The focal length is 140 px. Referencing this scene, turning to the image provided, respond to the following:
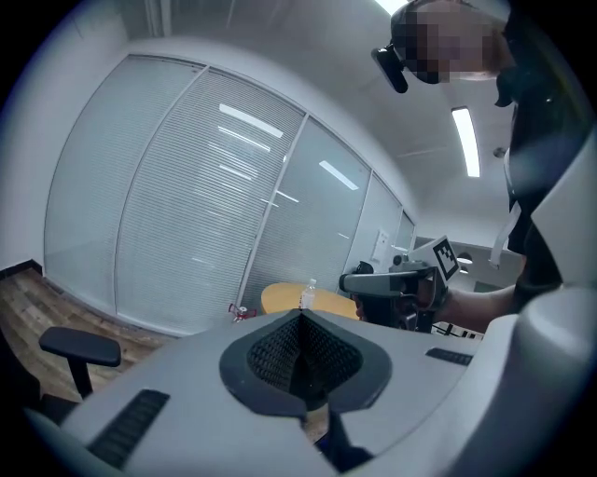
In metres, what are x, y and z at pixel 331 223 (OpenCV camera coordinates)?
(0.351, -0.176, 1.441)

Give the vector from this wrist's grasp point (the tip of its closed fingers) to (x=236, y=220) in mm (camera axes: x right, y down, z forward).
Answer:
(-496, -209, 947)

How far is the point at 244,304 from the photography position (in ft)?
3.803

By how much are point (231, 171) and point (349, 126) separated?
147.0cm

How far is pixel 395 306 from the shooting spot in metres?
0.168

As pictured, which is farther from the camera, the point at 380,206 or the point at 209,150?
the point at 380,206

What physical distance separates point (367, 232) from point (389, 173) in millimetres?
1037

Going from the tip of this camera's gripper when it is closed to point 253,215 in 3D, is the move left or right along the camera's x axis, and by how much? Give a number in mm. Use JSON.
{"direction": "left", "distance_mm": 374}

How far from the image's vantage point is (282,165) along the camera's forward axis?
1.159 m

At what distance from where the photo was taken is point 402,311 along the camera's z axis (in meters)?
0.162

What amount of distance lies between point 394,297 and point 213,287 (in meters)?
1.242

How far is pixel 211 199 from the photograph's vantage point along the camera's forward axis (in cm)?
95.0

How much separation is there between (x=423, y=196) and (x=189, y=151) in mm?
3842

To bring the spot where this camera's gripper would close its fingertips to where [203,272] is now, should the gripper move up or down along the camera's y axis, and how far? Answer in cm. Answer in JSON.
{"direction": "down", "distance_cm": 20.7}

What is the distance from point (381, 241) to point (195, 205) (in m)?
2.246

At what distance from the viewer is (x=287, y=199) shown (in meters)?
1.207

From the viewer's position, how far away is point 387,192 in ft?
6.062

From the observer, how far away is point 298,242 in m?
1.304

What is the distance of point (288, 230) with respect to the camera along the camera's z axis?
4.097 ft

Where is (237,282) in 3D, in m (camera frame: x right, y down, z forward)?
(-0.516, 0.367, 1.116)

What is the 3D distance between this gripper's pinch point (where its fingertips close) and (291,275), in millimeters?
1244

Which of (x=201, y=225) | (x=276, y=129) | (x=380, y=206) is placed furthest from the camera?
(x=380, y=206)

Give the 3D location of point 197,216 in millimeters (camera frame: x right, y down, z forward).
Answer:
(-755, -175, 918)

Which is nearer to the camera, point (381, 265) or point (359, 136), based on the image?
point (359, 136)

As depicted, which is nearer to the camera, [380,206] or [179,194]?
[179,194]

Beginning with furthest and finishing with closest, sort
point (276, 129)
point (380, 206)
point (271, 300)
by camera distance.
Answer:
point (380, 206) > point (276, 129) > point (271, 300)

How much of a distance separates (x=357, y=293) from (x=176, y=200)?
1229mm
